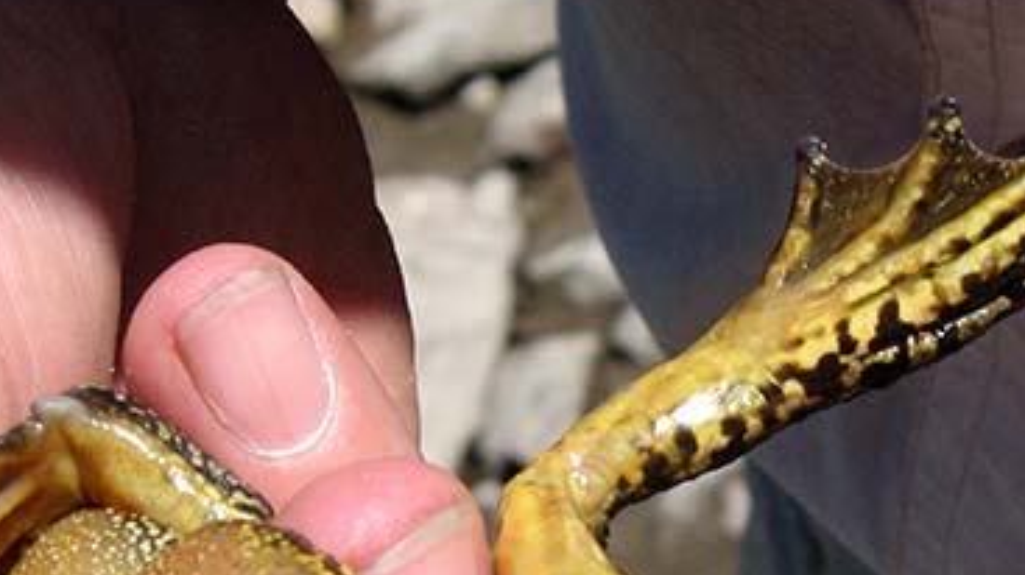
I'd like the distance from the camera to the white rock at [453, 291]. Roughly 1.89 meters.
